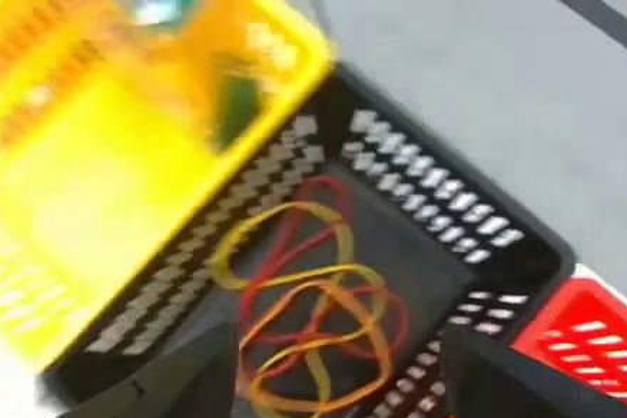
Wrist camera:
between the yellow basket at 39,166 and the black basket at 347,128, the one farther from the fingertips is the yellow basket.
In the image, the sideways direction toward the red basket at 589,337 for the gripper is right.
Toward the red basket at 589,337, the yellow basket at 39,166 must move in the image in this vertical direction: down.
